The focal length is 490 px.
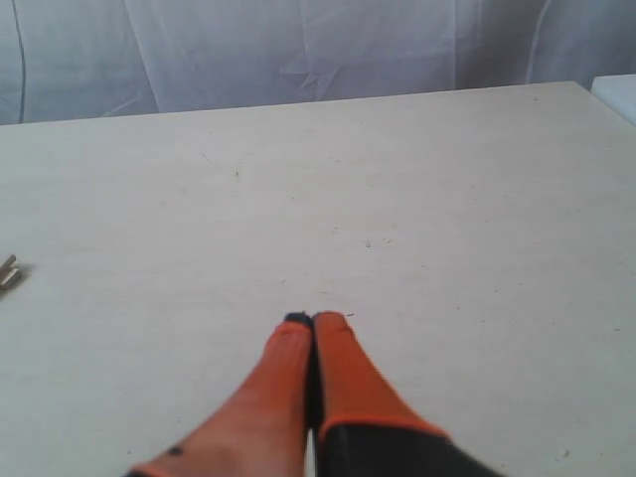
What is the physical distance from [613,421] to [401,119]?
41.4 cm

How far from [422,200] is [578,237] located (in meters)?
0.132

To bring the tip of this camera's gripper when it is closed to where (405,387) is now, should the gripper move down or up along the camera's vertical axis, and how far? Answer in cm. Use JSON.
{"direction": "down", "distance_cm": 7.1}

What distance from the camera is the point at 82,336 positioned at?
0.355 metres

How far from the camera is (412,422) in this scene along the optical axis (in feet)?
0.241

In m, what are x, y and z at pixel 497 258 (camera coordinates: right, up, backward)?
(0.143, -0.032, -0.389)

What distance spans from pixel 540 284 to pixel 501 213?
92mm

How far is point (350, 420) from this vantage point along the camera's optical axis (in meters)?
0.072

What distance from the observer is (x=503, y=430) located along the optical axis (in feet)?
0.903

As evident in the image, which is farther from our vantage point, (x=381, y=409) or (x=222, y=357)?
(x=222, y=357)

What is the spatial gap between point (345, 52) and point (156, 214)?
1.375 feet

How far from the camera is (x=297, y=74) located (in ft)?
2.530

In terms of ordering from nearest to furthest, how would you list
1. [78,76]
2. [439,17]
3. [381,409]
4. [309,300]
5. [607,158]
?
[381,409], [309,300], [607,158], [439,17], [78,76]

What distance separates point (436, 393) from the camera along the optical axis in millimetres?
297

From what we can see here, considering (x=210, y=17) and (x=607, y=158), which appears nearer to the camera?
(x=607, y=158)

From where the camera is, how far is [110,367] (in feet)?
1.086

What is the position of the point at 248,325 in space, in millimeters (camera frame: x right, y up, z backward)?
(-48, -77, -352)

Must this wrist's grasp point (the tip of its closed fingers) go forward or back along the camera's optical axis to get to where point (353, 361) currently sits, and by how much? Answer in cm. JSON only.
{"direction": "back", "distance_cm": 2.9}

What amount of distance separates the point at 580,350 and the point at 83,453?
0.307 meters

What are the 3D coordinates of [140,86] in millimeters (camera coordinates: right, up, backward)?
(-284, 213, -796)

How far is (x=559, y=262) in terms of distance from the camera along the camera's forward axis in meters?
0.381

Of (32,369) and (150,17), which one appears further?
(150,17)

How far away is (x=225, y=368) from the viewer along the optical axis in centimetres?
32.4

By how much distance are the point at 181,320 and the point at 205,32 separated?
526mm

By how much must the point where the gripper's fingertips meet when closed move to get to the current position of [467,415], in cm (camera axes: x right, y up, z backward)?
(8.8, -8.1, -16.4)

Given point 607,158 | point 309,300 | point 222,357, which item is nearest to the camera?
point 222,357

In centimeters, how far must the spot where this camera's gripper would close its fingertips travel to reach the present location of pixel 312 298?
25.1
